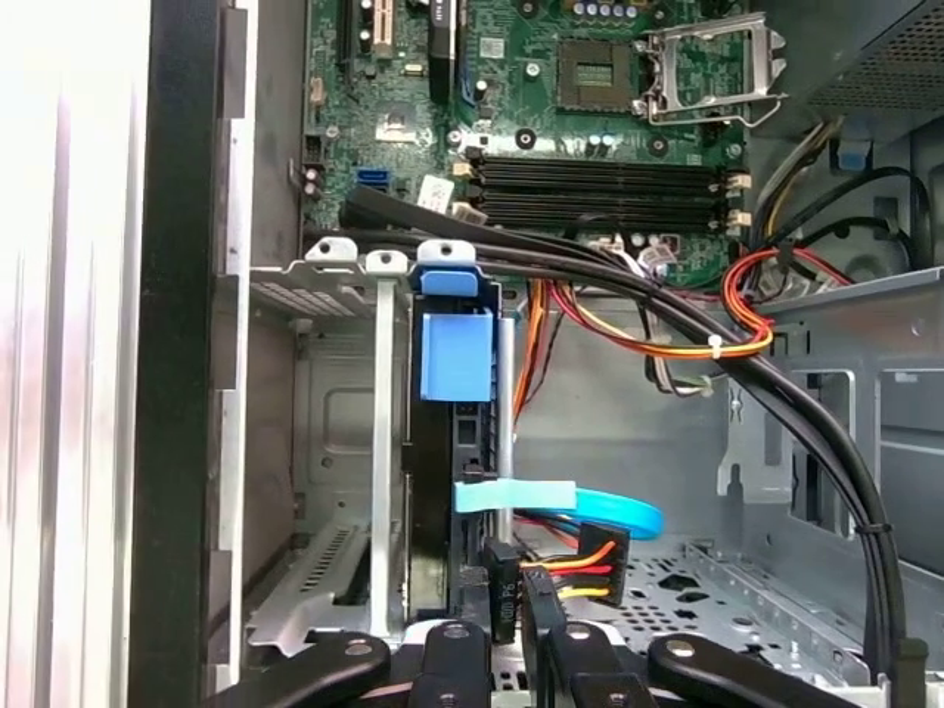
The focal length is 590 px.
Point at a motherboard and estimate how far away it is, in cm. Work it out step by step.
Location: (519, 102)
Edge pixels: (305, 127), (743, 145)
Apparent size = sqrt((743 - 305)**2 + (145 - 127)**2) = 438 px
Physical size ~ 24.4 cm
Distance from the camera = focal length * physical size / apparent size = 590 * 24.4 / 438 = 32.9 cm
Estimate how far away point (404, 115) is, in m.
0.317
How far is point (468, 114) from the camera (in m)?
0.320
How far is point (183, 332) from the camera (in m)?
0.155
